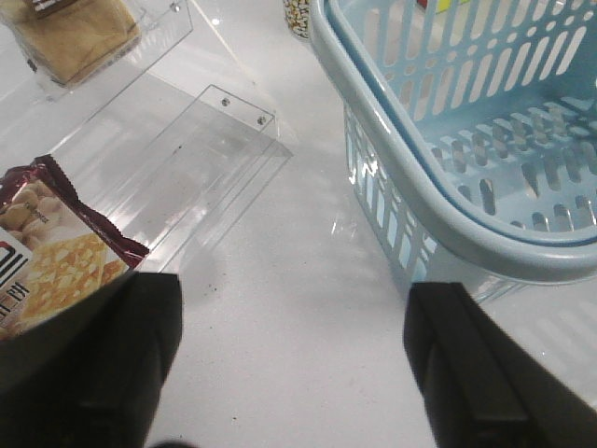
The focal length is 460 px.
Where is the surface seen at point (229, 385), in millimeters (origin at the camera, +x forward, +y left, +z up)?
(341, 51, -135)

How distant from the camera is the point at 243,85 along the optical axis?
1.637 feet

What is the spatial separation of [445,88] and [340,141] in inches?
4.28

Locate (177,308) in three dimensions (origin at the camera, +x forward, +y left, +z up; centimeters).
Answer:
(10.8, 2.9, -2.5)

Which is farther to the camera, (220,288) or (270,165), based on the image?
(270,165)

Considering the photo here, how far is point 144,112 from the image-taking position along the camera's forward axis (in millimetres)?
484

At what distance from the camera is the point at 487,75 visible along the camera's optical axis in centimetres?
41.2

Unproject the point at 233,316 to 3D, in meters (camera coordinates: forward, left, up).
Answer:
(0.367, 0.052, -0.091)

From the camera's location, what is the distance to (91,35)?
33.0cm

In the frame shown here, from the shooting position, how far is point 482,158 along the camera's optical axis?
16.84 inches

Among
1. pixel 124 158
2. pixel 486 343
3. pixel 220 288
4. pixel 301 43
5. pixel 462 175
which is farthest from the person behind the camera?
pixel 301 43

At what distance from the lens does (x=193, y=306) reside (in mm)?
372

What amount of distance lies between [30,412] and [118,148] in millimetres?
428

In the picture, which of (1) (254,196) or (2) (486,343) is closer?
(2) (486,343)

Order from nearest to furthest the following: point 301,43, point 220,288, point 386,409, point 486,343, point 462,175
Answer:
point 486,343 < point 386,409 < point 220,288 < point 462,175 < point 301,43

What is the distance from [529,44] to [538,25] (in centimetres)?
1.8

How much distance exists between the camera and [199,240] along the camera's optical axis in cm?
40.4

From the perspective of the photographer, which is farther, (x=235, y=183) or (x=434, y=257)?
(x=235, y=183)

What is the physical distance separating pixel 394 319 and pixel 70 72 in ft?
0.997

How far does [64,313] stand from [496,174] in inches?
15.81

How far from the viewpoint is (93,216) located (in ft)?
1.074

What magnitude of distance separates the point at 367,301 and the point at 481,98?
0.223 meters

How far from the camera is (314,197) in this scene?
1.383ft
